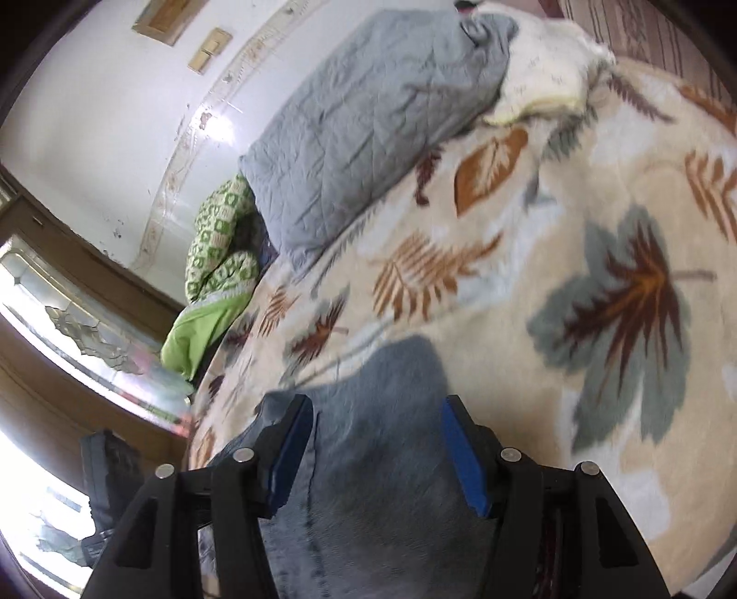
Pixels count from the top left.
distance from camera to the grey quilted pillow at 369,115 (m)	0.36
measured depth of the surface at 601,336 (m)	0.12
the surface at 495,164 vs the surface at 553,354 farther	surface at 495,164
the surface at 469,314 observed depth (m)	0.21
